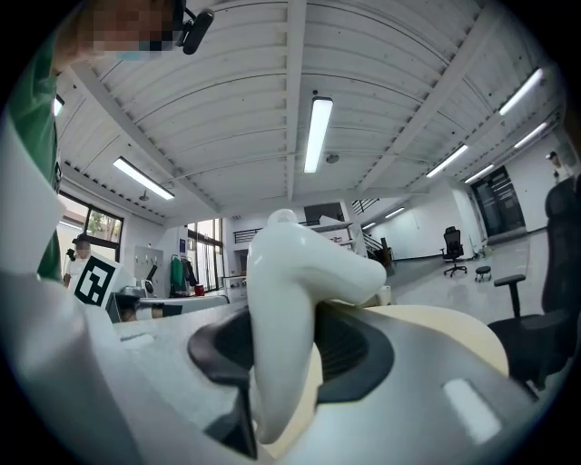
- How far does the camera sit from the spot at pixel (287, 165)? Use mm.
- 2288 millimetres
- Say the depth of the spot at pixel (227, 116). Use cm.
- 126.5 centimetres
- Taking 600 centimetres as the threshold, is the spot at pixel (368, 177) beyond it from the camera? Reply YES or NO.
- NO
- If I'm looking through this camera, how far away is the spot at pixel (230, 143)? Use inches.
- 65.5 inches
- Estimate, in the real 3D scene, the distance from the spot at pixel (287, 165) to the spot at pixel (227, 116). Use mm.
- 1255 millimetres
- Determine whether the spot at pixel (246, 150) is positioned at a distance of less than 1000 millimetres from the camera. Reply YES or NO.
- NO
